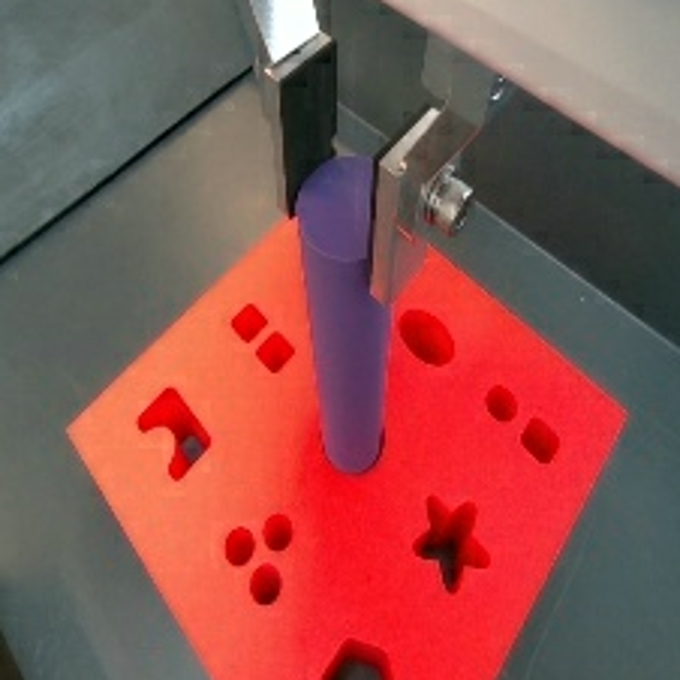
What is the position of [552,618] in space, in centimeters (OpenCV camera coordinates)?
(12.1, 11.9, 27.2)

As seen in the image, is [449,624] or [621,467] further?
[621,467]

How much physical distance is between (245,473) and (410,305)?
0.425 ft

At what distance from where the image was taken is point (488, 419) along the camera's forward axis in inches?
10.60

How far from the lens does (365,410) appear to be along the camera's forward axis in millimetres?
200

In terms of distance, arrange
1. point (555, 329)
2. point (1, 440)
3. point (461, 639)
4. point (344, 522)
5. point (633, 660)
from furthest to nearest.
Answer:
point (555, 329)
point (1, 440)
point (633, 660)
point (344, 522)
point (461, 639)

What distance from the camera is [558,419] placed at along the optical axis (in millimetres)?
270

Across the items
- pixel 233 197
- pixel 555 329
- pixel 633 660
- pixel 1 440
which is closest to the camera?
pixel 633 660

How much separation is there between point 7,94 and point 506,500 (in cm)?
43.8

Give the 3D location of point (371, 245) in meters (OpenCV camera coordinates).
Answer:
(0.009, -0.020, 0.129)

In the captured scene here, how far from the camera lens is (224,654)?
8.48 inches

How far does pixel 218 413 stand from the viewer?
0.267 meters

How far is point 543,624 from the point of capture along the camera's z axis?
271 mm

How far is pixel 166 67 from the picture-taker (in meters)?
0.444

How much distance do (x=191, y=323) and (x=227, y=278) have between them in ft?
0.111

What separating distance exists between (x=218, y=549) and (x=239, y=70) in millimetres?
389

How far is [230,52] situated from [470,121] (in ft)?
1.447

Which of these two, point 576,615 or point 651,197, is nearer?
point 576,615

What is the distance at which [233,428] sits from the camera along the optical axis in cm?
26.4

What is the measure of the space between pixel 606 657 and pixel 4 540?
0.357 meters

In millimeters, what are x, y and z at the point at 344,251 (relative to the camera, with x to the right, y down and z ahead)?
(1, -19, 136)

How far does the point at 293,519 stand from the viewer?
243mm

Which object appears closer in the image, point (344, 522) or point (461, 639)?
point (461, 639)
